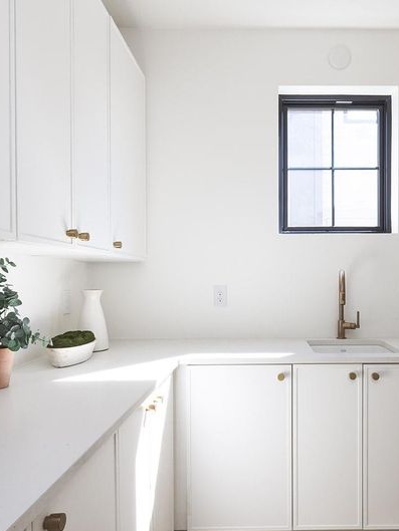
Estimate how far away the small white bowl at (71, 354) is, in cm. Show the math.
Edges: (48, 358), (94, 351)
Physical span ≈ 18.0 cm
Span in the image = √((94 − 48)² + (358 − 351)²) = 47 px
Focal length ≈ 480 px
Distance from the camera = focal length × physical span / span in the image = 480 × 18.0 / 47 = 183.8 cm
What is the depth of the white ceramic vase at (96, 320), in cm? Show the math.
Edges: (88, 289), (97, 352)
Physical span ≈ 30.3 cm
Span in the image = √((97 − 88)² + (352 − 289)²) = 64 px
Distance from the camera = focal length × physical span / span in the image = 480 × 30.3 / 64 = 227.2 cm
